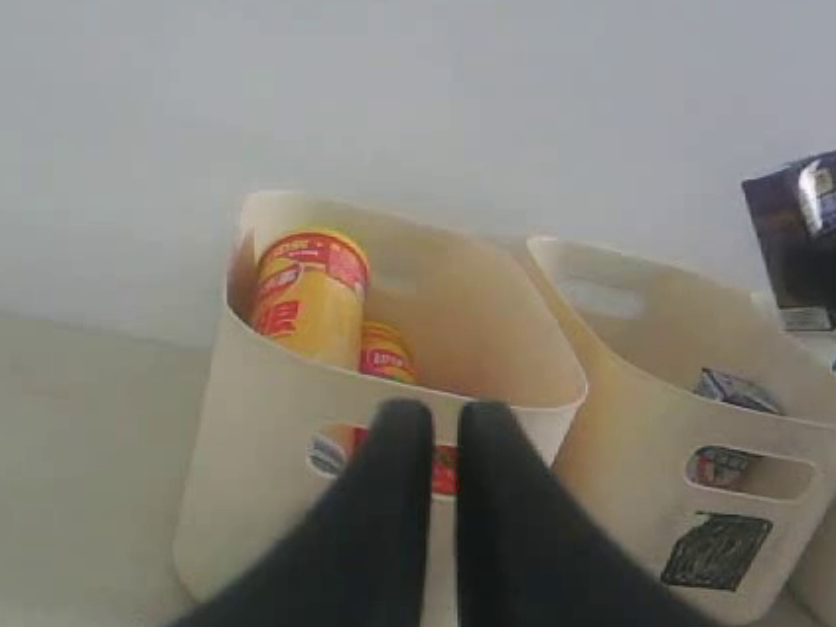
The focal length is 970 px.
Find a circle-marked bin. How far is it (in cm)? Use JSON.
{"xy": [645, 322], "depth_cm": 74.1}
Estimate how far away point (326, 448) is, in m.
0.41
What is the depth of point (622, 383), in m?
0.51
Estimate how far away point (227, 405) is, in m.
0.42
